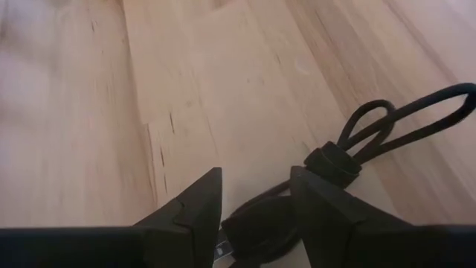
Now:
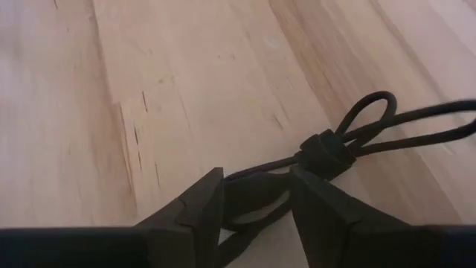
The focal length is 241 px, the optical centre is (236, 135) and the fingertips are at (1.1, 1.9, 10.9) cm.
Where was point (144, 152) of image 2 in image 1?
[169, 175]
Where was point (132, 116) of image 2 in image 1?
[159, 138]
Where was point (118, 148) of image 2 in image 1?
[144, 169]
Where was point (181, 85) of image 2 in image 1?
[208, 110]
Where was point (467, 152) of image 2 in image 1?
out of view
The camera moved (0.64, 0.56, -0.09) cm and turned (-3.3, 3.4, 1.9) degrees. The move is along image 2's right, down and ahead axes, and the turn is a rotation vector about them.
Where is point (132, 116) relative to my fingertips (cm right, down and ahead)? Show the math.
Same point in image 1: (159, 138)
Lens distortion: small
With the camera's turn undone = (159, 138) rotated by (3.3, -3.4, -1.9) degrees = (143, 127)
Parallax in x = 143 - 132 = 11 px
Pixels from centre = 143 - 236 = -93 px
Depth = (focal length * move right - pixels from centre * move ahead) / parallax = (241 * 0.64 - (-93) * (-0.09)) / 11 = (154.24 - 8.37) / 11 = 145.87 / 11 = 13.3 cm
Right of the camera = (x - centre x) * depth / focal length = (132 - 236) * 13.3 / 241 = -5.7 cm
Down from the camera = (y - centre y) * depth / focal length = (116 - 135) * 13.3 / 241 = -1.0 cm
Offset = (right, down, depth) - fingertips = (-5.7, -1.0, 13.3) - (1.1, 1.9, 10.9) = (-6.8, -2.9, 2.4) cm
Between the fingers? no
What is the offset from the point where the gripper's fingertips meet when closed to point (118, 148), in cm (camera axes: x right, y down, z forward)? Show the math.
Same point in image 1: (144, 169)
Lens distortion: small
With the camera's turn undone = (144, 169) rotated by (3.3, -3.4, -1.9) degrees = (129, 159)
Parallax in x = 129 - 118 = 11 px
Pixels from centre = 129 - 236 = -107 px
Depth = (focal length * move right - pixels from centre * move ahead) / parallax = (241 * 0.64 - (-107) * (-0.09)) / 11 = (154.24 - 9.63) / 11 = 144.61 / 11 = 13.1 cm
Right of the camera = (x - centre x) * depth / focal length = (118 - 236) * 13.1 / 241 = -6.4 cm
Down from the camera = (y - centre y) * depth / focal length = (148 - 135) * 13.1 / 241 = 0.7 cm
Offset = (right, down, depth) - fingertips = (-6.4, 0.7, 13.1) - (1.1, 1.9, 10.9) = (-7.5, -1.2, 2.2) cm
Between the fingers? no
